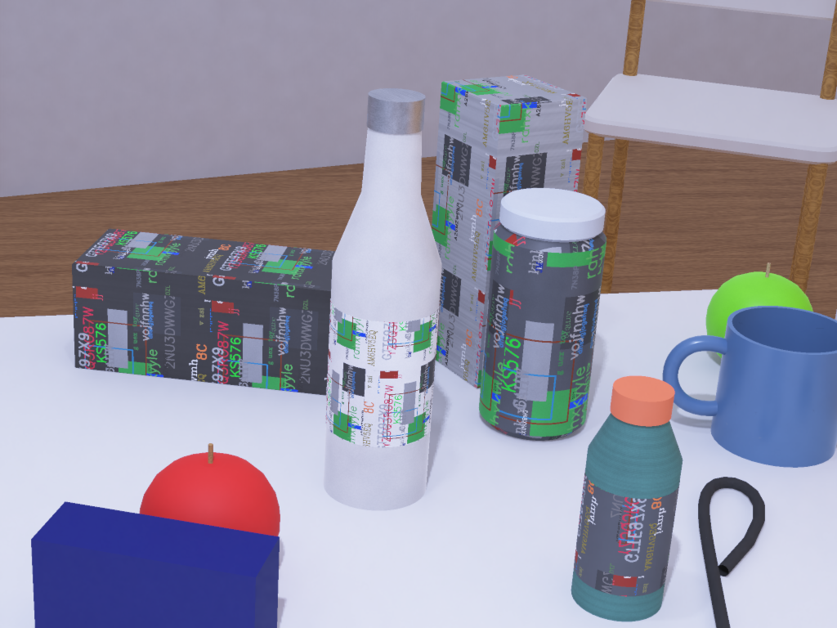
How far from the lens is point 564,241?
85.5 cm

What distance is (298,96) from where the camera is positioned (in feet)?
11.925

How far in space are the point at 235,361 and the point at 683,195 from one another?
288.7 centimetres

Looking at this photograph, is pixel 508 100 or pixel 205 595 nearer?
pixel 205 595

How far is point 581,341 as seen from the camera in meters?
0.883

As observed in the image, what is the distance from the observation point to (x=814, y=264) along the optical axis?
3.263 m

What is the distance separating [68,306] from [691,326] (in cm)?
188.5

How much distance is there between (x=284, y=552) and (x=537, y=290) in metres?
0.222

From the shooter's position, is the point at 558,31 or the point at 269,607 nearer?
the point at 269,607

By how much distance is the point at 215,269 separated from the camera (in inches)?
37.03

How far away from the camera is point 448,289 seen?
98.3 centimetres

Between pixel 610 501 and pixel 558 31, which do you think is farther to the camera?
pixel 558 31

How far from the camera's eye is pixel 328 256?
977 mm

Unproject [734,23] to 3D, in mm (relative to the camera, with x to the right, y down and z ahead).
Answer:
(930, -855, 4246)

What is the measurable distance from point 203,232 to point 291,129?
0.555 meters

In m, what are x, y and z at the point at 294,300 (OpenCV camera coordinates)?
(-0.079, -0.009, 0.925)

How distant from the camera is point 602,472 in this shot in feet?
2.303
